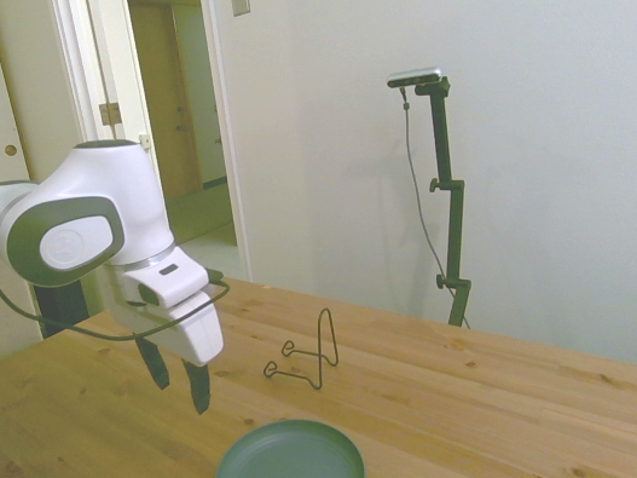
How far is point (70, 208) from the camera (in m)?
0.457
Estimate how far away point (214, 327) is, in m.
0.531
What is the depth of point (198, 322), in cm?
51.7
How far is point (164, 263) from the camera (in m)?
0.540
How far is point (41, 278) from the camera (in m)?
0.455
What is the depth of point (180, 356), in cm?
57.1
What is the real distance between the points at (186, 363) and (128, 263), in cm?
14.4
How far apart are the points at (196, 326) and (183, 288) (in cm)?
4.4
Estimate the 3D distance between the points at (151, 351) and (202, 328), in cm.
15.9
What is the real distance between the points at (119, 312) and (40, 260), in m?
0.213
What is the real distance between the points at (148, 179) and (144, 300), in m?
0.135
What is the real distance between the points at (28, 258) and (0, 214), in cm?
8.1
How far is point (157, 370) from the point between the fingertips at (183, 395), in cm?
4.9
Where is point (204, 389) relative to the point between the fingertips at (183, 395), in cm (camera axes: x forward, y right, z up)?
-4.4, 3.5, 2.4
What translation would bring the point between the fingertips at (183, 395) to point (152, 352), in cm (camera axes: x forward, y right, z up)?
0.6, -4.2, 5.5
